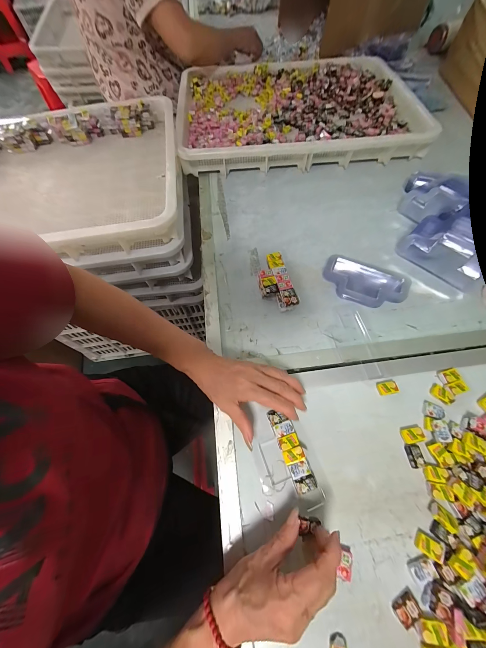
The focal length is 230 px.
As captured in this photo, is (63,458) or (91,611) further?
(91,611)

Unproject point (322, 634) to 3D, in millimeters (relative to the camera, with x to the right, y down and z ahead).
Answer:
(83, 322, 243)

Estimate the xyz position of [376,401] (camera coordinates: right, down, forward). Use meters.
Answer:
(0.193, 0.111, 0.338)

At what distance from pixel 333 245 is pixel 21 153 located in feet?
2.77

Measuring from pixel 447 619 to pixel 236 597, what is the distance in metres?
0.22

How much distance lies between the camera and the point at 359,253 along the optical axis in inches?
18.19

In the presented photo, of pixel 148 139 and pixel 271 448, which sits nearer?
pixel 271 448

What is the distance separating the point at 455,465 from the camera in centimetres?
29.3

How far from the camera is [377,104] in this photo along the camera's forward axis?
0.67m

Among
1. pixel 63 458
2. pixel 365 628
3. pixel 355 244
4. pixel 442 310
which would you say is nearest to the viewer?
pixel 63 458

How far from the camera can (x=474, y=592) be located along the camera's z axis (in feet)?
0.80

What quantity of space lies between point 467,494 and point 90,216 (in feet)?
2.54

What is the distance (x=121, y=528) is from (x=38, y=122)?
90.3 cm

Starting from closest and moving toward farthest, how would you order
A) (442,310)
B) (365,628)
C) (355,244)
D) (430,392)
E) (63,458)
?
(63,458), (365,628), (430,392), (442,310), (355,244)

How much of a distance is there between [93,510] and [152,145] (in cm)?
76.5

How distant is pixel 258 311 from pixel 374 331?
19.7cm

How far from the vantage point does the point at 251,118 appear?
2.148ft

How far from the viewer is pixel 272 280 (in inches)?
16.68

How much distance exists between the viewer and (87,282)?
0.978ft

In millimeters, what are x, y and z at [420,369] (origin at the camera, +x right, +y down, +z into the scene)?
(271, 70, 358)

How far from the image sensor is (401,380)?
1.154ft

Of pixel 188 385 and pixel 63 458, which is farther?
pixel 188 385

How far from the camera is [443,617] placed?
0.24 metres
